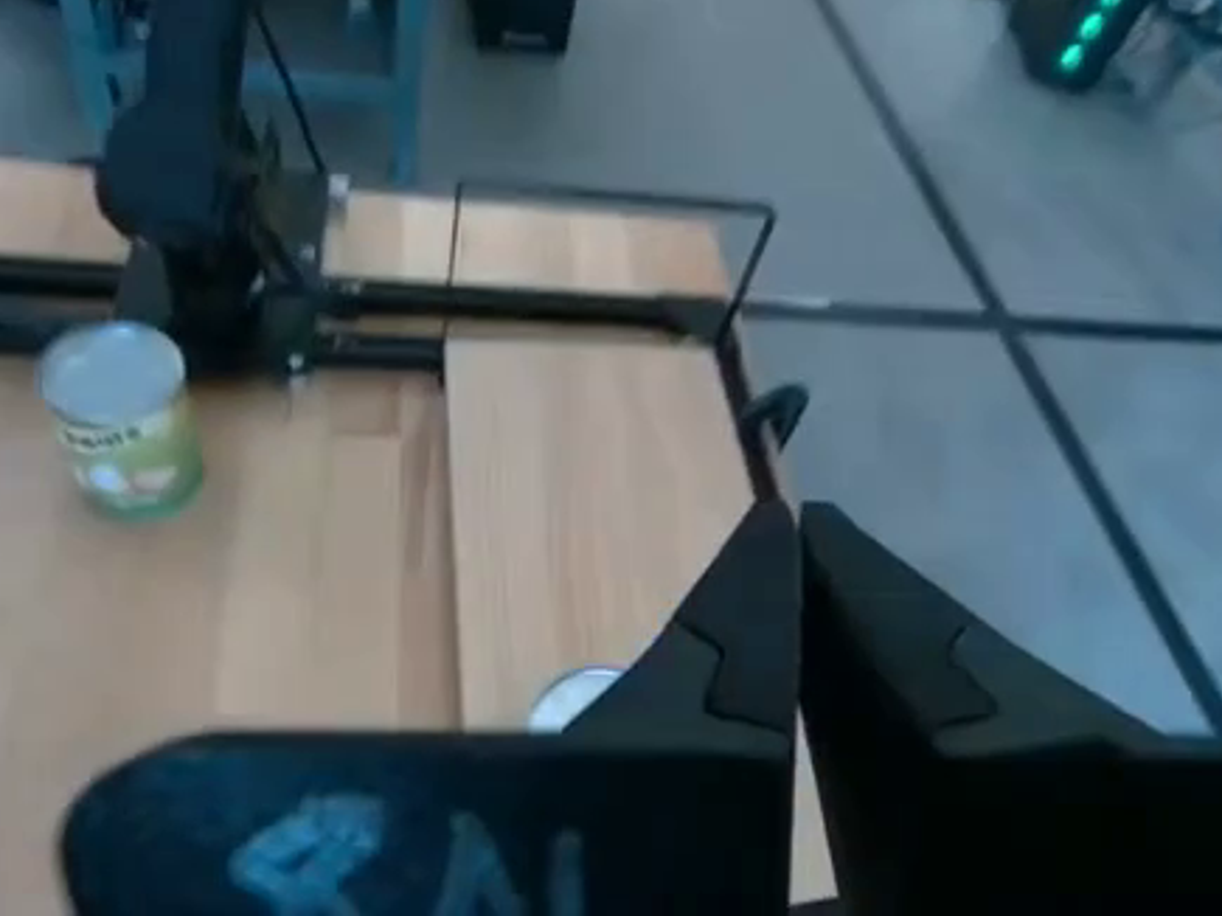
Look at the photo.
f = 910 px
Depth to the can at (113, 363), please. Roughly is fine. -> ~49 centimeters.
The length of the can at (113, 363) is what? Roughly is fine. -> ~12 centimeters.
